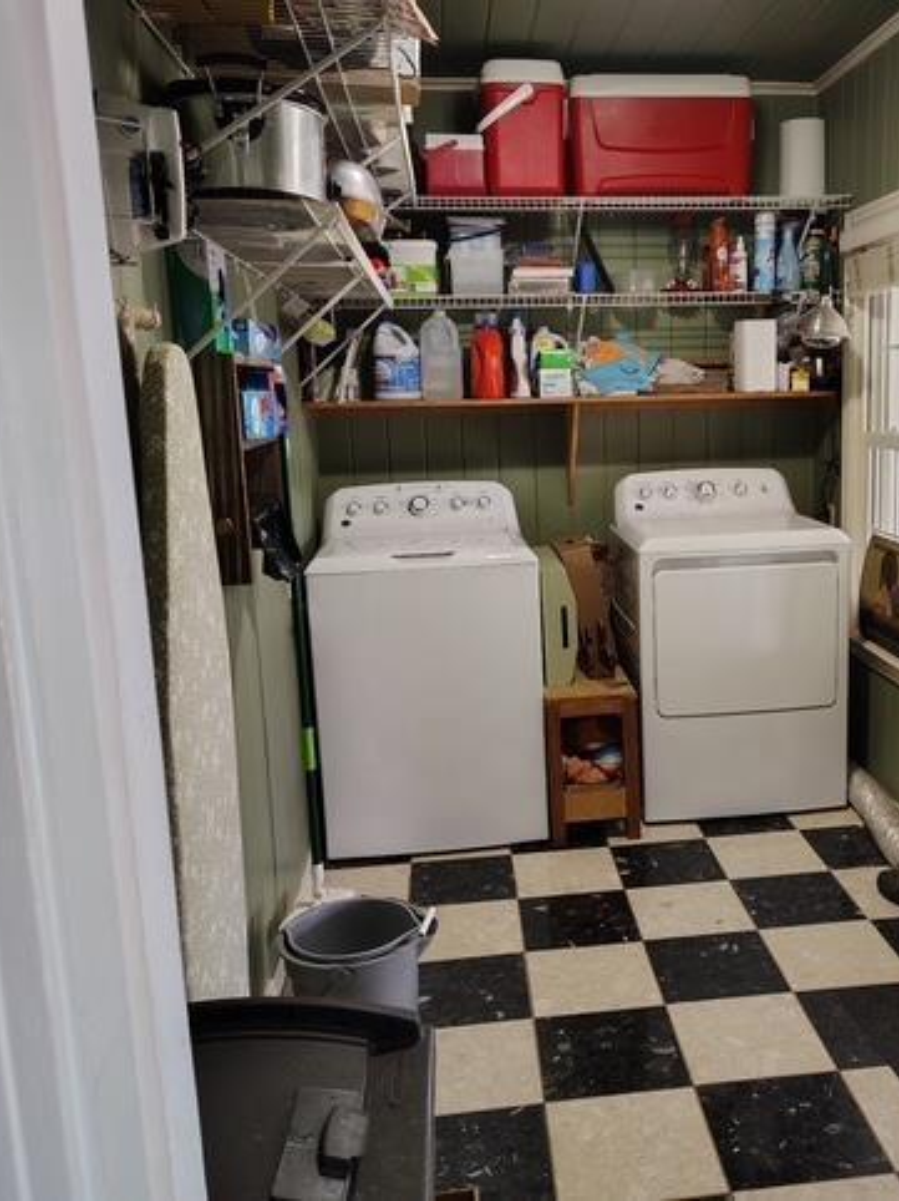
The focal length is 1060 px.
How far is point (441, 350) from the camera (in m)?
3.580
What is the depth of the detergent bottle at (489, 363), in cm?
353.1
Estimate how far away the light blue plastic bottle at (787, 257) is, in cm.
364.6
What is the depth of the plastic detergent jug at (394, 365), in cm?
350.4
